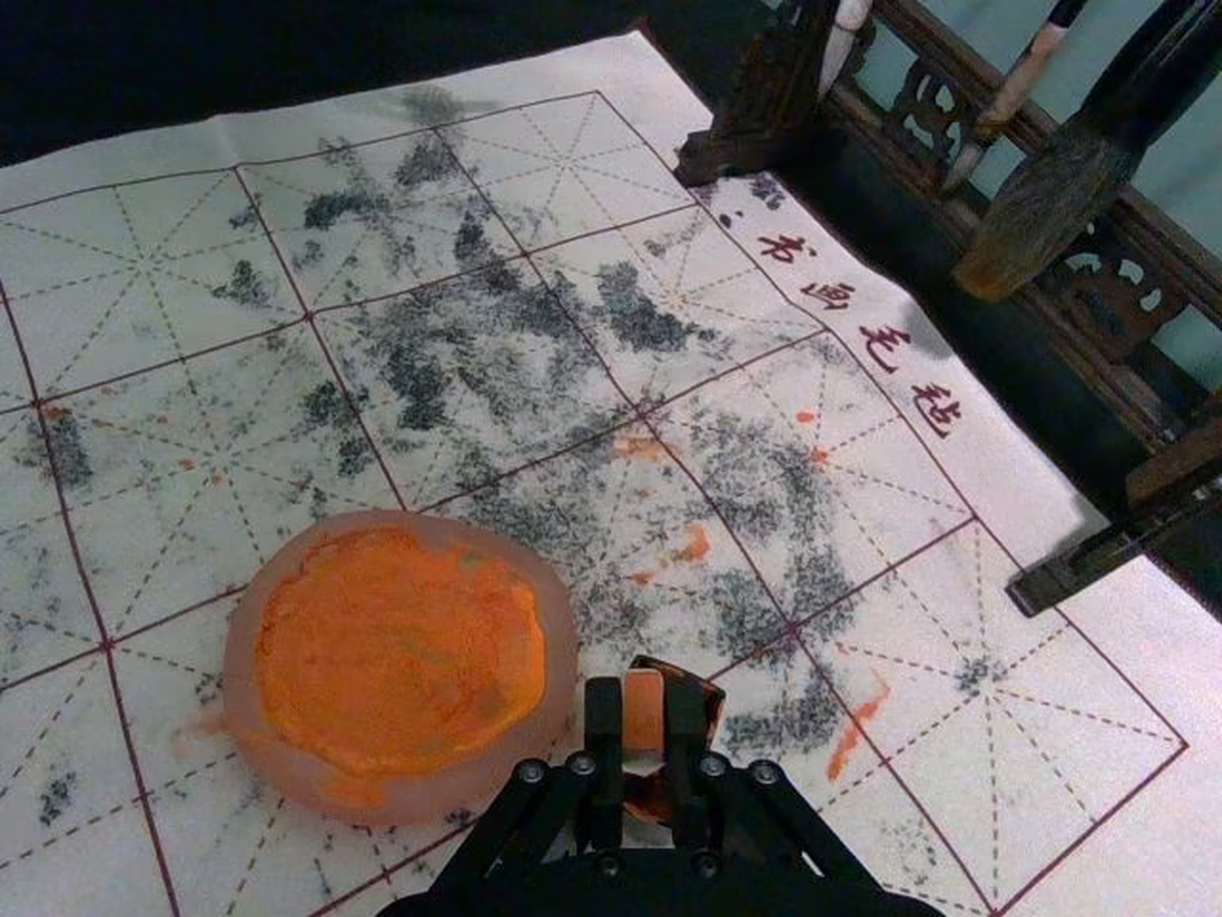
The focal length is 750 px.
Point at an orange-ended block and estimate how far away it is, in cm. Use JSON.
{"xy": [646, 711], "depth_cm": 15.2}
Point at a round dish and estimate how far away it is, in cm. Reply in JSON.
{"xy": [400, 658], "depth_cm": 21.5}
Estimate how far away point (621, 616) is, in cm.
25.3
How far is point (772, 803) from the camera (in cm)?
12.5
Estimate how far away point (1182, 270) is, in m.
0.238
